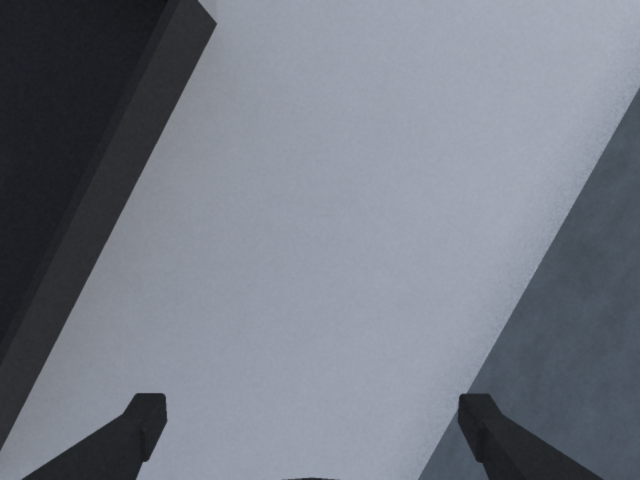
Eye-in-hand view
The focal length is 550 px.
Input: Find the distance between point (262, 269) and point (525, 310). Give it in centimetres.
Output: Roughly 63.8 cm in a straight line.
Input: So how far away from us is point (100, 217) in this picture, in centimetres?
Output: I'd say 20.4 cm.
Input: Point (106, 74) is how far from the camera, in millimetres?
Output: Depth: 216 mm.
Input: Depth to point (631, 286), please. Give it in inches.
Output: Estimated at 23.3 in.
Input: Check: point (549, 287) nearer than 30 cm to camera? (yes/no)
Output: No.
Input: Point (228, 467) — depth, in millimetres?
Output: 250 mm or so.
